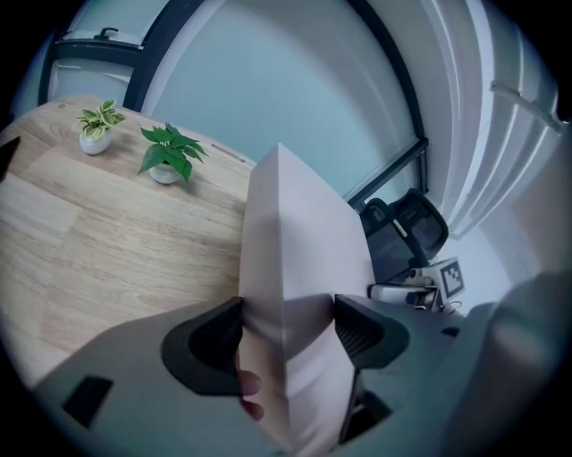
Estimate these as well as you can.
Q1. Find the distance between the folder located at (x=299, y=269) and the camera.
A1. 79 millimetres

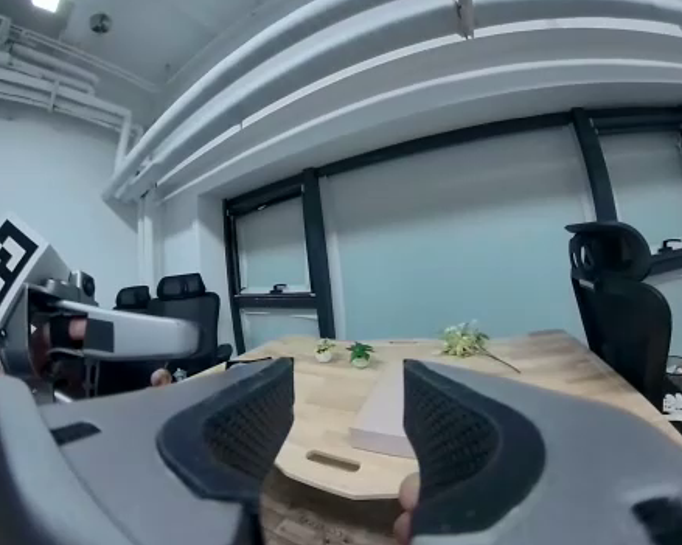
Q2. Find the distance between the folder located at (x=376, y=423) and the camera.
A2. 437 millimetres

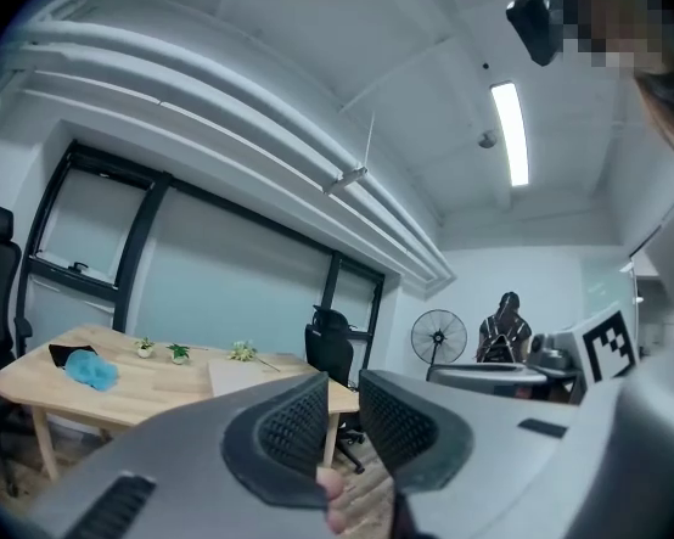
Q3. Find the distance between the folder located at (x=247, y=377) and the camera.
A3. 630 millimetres

